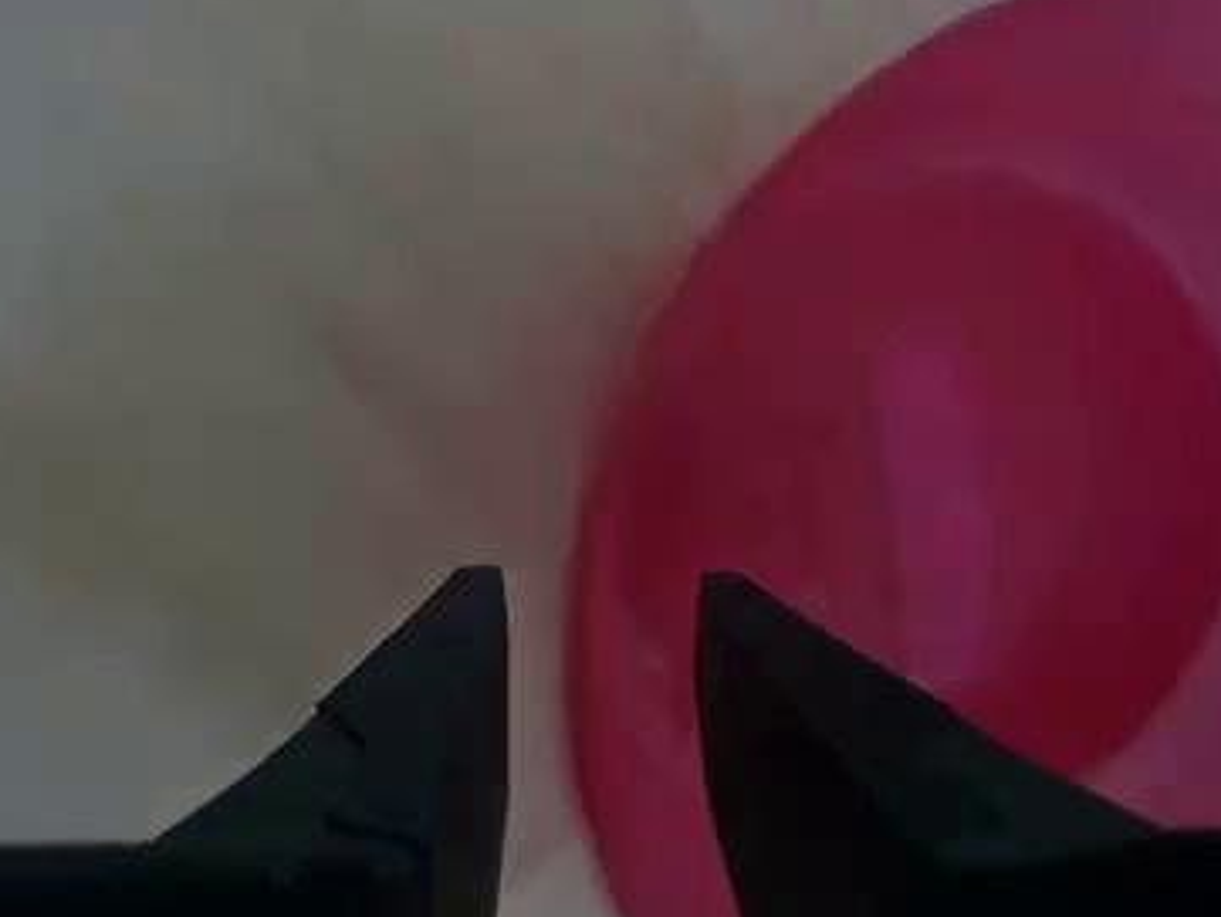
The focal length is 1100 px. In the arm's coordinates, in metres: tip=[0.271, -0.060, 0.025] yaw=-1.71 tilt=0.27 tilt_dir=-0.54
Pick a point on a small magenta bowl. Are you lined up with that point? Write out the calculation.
Small magenta bowl: pixel (982, 455)
Going straight down, the gripper lands at: (535, 540)
Error right in the picture ~ 0.062 m
Error up in the picture ~ 0.010 m
Picture right, in the arm's axes = (cos(yaw), sin(yaw)) = (cos(-1.71), sin(-1.71)) = (-0.139, -0.990)
Picture up, in the arm's axes = (-sin(yaw), cos(yaw)) = (0.990, -0.139)
Move = error right * picture right + error up * picture up = 0.062 * (-0.139, -0.990) + 0.010 * (0.990, -0.139) = (0.001, -0.063) m
Goal = tip + move = (0.271, -0.060) + (0.001, -0.063) = (0.272, -0.123) m
Distance to move = sqrt(0.001**2 + (-0.063)**2) = 0.063 m
Lined up (within 0.02 m)? 0.063 >= 0.02, so no
